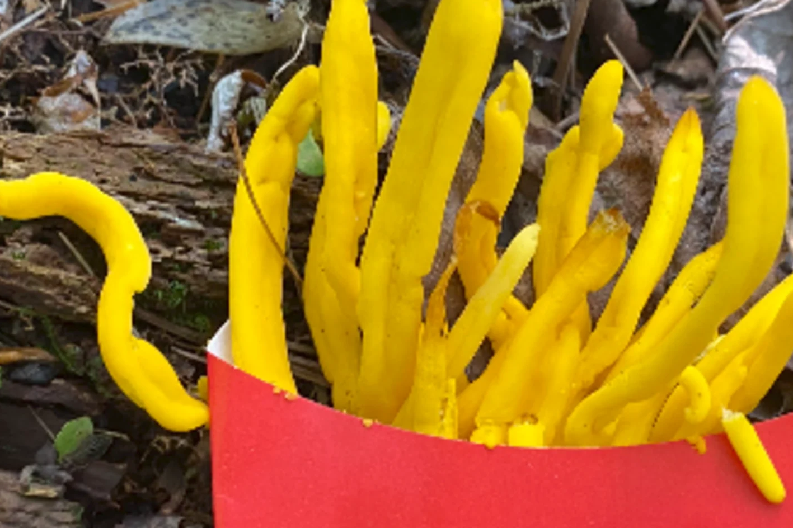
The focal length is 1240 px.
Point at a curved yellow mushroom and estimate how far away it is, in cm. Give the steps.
Location: (116, 288)
Endpoints: (34, 174), (193, 428)
Size in the image = sqrt((193 - 34)^2 + (428 - 174)^2) = 300 px
Real size: about 4.3 cm
Depth = focal length * real size / size in the image = 1240 * 4.3 / 300 = 17.8 cm
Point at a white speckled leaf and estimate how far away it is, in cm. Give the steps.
Location: (205, 25)
Endpoints: (110, 25), (301, 27)
Size in the image = sqrt((301 - 110)^2 + (27 - 25)^2) = 191 px
Real size: about 3.6 cm
Depth = focal length * real size / size in the image = 1240 * 3.6 / 191 = 23.4 cm
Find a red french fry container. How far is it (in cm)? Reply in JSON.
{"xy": [552, 485], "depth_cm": 17.5}
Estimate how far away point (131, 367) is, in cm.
17.4
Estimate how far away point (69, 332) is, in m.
0.197
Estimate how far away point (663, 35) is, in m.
0.266
